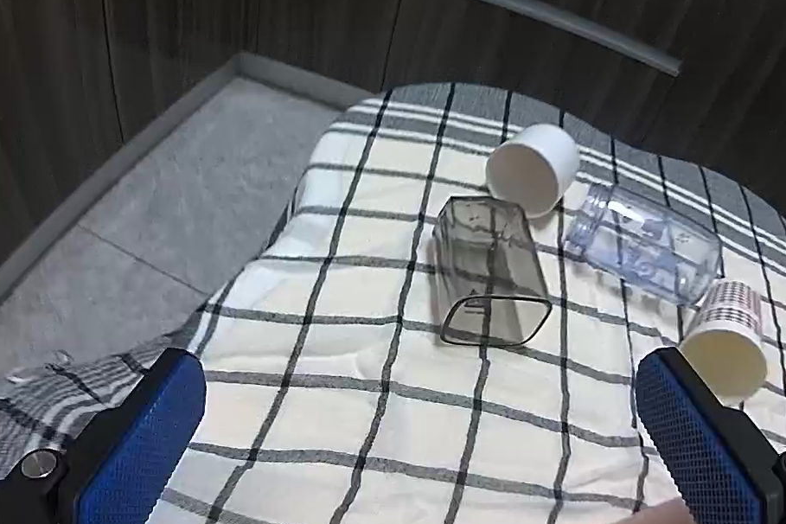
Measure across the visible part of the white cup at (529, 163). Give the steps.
Physical size ≈ 6.5 cm
Opposite edges: (500, 144), (567, 189)
Apparent size = √((567 − 500)² + (189 − 144)²) = 81 px
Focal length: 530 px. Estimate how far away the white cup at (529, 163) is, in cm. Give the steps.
Distance from the camera = focal length × physical size ÷ apparent size = 530 × 6.5 ÷ 81 = 42.5 cm
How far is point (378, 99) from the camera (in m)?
0.536
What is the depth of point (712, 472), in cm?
7.3
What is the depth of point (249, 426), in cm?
27.6
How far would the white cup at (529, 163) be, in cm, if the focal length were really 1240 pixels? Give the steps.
Distance from the camera = focal length × physical size ÷ apparent size = 1240 × 6.5 ÷ 81 = 99.5 cm
